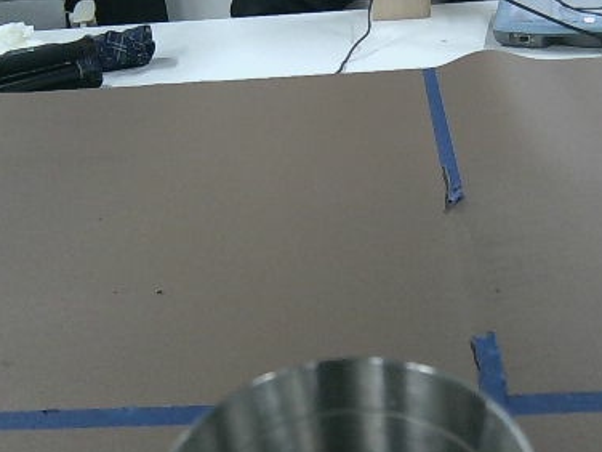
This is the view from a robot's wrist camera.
> Between point (301, 348) and point (351, 84), how much farther out is the latter?
Options: 185 mm | 446 mm | 287 mm | 120 mm
287 mm
> How far into the scene is point (50, 390), counting from the camera?
Options: 84 mm | 300 mm | 158 mm
300 mm
> Please compute the straight-line distance between point (301, 348) and point (341, 181).
Options: 35 mm | 73 mm | 16 mm | 153 mm
153 mm
> ok so point (482, 165) and point (232, 403), which one is further away from the camera in this shot
Options: point (482, 165) | point (232, 403)
point (482, 165)
> Is point (341, 181) nearer the camera than point (372, 286), or is it the reverse?
Options: point (372, 286) | point (341, 181)
point (372, 286)
